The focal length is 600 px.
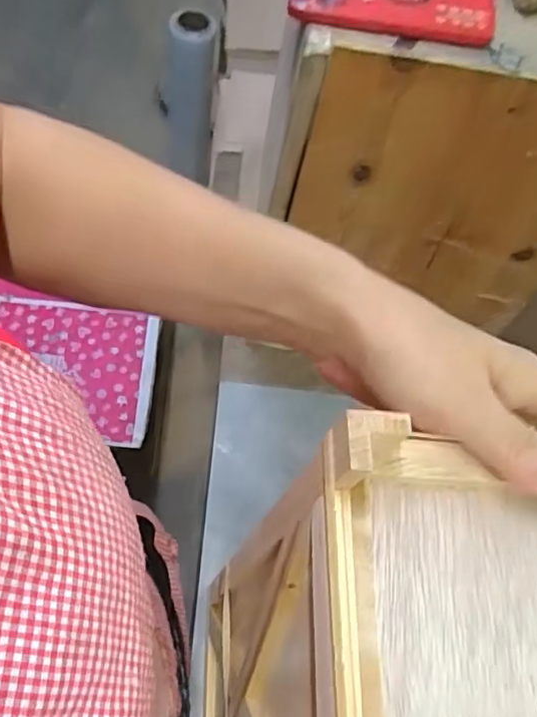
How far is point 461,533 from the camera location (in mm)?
265

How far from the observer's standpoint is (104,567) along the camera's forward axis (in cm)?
18.9

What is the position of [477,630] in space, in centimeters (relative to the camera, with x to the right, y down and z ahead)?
(8.9, 11.7, 24.3)

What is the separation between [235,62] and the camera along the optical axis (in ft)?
4.09

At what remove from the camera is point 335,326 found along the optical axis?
290 millimetres

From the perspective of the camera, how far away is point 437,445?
276 millimetres

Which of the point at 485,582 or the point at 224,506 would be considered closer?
the point at 485,582

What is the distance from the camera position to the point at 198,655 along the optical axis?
0.58 m

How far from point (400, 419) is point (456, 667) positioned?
4.14 inches

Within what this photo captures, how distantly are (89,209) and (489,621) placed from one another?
10.49 inches

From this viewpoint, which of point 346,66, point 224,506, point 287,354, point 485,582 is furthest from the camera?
point 287,354

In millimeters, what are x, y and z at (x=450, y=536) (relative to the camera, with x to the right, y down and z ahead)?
(80, 83, 264)

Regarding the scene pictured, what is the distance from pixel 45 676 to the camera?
154 millimetres

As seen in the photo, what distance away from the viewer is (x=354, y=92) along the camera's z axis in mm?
561

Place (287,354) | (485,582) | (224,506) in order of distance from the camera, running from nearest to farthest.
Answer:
1. (485,582)
2. (224,506)
3. (287,354)

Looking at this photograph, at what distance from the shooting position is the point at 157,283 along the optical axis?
320mm

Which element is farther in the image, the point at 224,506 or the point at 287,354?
the point at 287,354

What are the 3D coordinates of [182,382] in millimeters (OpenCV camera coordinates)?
(-238, 90, 1638)

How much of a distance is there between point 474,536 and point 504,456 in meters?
0.04

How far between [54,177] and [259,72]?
99.0 cm

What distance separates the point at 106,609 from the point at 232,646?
337 millimetres

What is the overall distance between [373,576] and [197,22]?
59.86 inches
